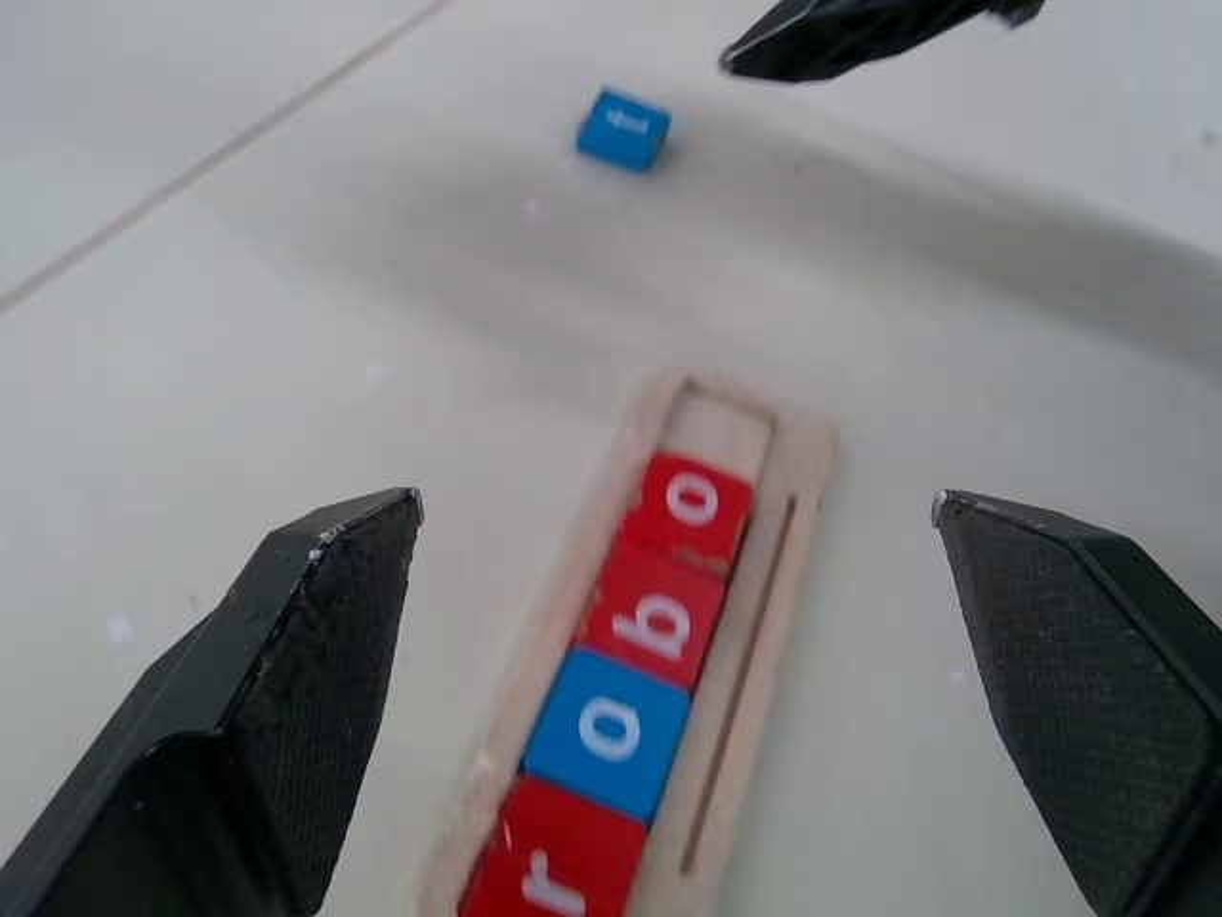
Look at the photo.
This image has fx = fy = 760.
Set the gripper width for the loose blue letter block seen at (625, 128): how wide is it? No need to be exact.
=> 29 millimeters
